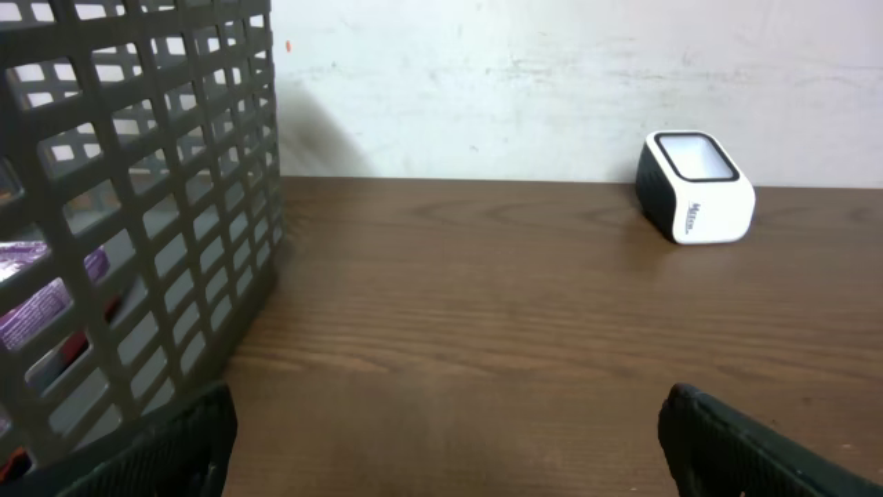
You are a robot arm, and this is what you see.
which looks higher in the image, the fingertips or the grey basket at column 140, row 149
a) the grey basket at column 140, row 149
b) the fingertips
a) the grey basket at column 140, row 149
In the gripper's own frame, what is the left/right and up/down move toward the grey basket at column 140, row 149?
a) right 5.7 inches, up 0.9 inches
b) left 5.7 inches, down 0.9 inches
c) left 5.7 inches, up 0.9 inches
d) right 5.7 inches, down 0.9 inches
c) left 5.7 inches, up 0.9 inches
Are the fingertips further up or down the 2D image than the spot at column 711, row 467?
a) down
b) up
b) up
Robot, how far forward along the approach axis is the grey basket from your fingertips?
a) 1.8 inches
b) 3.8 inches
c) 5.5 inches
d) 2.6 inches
c) 5.5 inches
